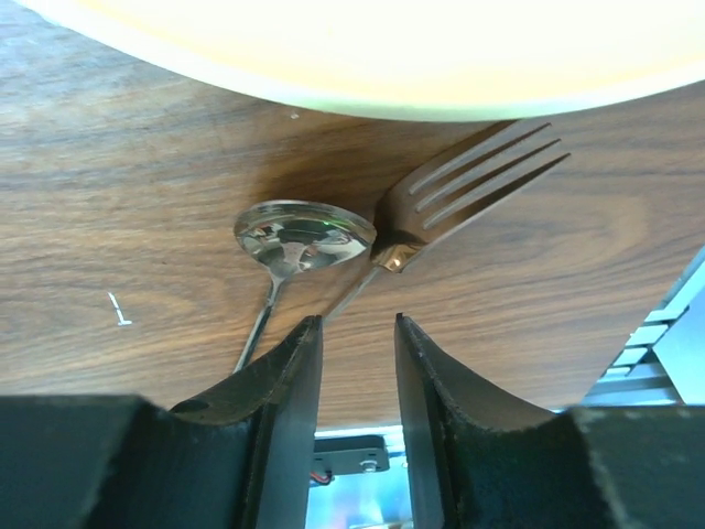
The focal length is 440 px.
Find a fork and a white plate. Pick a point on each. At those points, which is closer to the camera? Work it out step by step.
Fork: pixel (470, 176), depth: about 11.9 cm
White plate: pixel (438, 60), depth: about 6.7 cm
Depths: 6.7 < 11.9
Closer to the camera: white plate
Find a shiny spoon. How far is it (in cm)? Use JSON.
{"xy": [294, 237], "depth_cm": 11.6}
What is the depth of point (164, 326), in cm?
18.5
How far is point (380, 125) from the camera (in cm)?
11.1
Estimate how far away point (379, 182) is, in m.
0.127
